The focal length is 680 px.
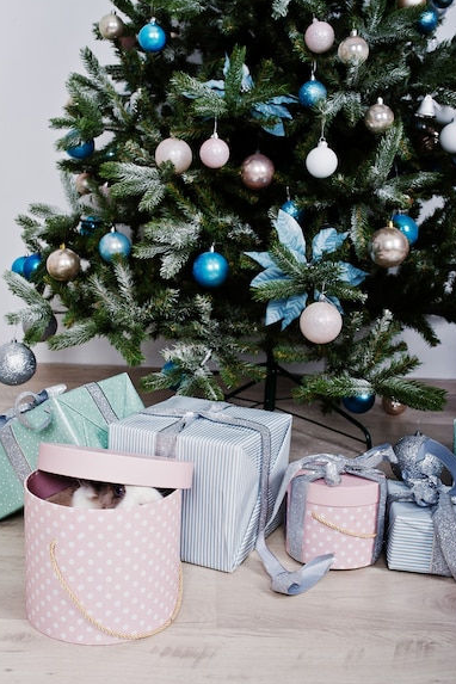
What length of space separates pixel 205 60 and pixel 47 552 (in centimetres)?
113

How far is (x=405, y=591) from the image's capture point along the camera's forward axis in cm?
104

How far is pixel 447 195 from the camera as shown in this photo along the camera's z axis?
149 centimetres

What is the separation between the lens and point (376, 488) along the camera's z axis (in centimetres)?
107

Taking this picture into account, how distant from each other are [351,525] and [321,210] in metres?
0.65

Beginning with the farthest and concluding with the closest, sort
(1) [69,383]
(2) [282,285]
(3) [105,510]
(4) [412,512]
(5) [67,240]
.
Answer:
1. (1) [69,383]
2. (5) [67,240]
3. (2) [282,285]
4. (4) [412,512]
5. (3) [105,510]

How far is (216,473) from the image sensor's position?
3.35 feet

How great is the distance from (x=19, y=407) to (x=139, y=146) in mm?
575

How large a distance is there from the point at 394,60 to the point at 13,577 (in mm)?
1152

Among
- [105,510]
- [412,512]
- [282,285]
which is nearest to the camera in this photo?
[105,510]

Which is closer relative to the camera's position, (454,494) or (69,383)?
(454,494)

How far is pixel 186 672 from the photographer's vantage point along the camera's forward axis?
84 cm

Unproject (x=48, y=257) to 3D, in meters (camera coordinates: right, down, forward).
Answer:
(-0.41, -0.19, 1.53)

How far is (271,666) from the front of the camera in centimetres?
86

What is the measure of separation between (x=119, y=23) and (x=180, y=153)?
398 mm

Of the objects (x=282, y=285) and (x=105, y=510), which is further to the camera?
(x=282, y=285)

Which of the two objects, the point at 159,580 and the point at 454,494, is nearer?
the point at 159,580

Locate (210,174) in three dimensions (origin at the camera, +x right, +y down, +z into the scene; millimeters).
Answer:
(-35, -342, 1391)

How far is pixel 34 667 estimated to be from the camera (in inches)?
32.8

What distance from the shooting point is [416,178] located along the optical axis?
4.42 feet

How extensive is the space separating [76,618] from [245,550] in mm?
325

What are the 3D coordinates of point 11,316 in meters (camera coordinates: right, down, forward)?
(-0.46, -0.05, 1.45)

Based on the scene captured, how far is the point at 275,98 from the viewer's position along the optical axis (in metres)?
1.34
